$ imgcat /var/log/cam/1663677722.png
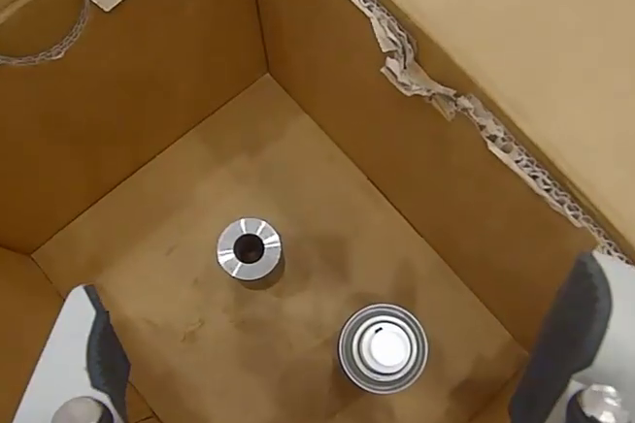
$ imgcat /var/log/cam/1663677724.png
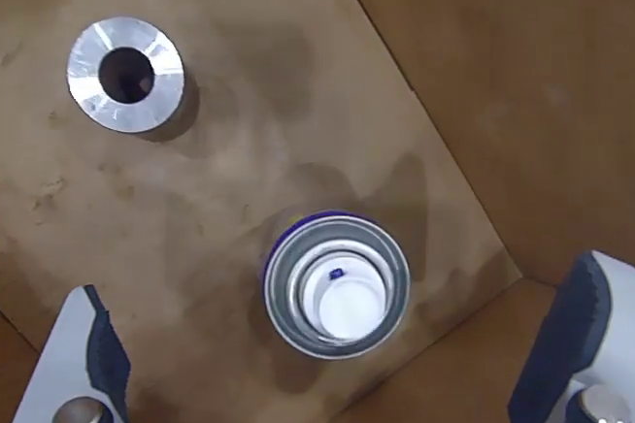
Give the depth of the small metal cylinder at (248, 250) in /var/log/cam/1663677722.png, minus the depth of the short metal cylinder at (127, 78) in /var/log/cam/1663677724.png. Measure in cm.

12.1 centimeters

